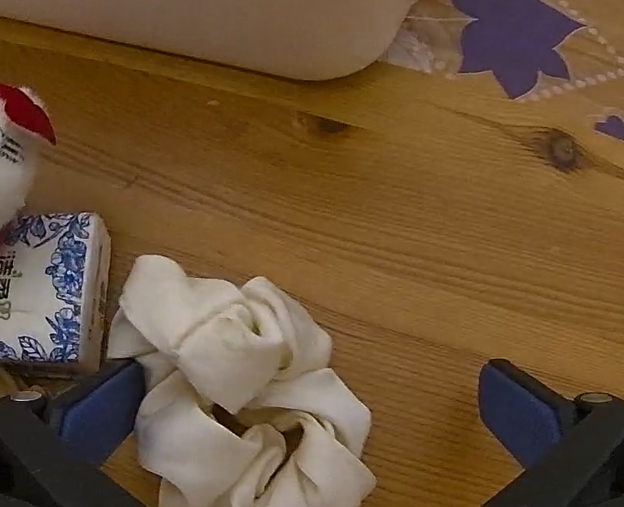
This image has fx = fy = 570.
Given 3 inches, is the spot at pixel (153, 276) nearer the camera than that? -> no
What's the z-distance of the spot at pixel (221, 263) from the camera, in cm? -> 17.0 centimeters
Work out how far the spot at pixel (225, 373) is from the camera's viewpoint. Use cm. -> 12.5 centimeters
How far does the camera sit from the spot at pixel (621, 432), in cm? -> 7.6 centimeters
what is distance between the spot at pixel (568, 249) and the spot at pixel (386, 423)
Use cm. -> 8.0 centimeters
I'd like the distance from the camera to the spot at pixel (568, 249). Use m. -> 0.172 meters
